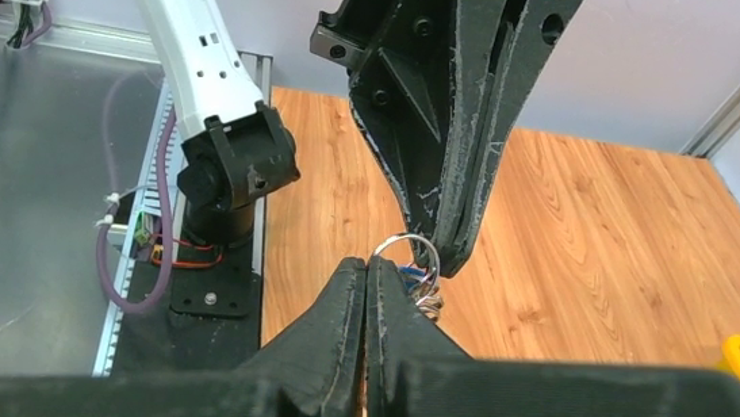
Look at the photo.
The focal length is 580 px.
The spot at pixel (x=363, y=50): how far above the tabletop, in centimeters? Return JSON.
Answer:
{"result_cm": 35.5}
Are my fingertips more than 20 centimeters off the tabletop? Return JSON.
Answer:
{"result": true}
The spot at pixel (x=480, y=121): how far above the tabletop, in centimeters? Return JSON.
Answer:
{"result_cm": 37.3}
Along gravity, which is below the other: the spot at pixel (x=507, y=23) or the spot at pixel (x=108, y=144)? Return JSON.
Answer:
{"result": "spot at pixel (x=108, y=144)"}
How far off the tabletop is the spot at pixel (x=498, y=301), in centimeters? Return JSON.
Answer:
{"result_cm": 0.0}
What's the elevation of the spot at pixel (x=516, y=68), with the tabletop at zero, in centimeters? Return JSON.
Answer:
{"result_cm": 38.4}
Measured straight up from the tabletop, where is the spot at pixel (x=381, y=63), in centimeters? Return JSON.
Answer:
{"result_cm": 35.7}
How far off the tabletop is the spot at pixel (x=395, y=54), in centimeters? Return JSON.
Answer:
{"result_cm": 36.3}
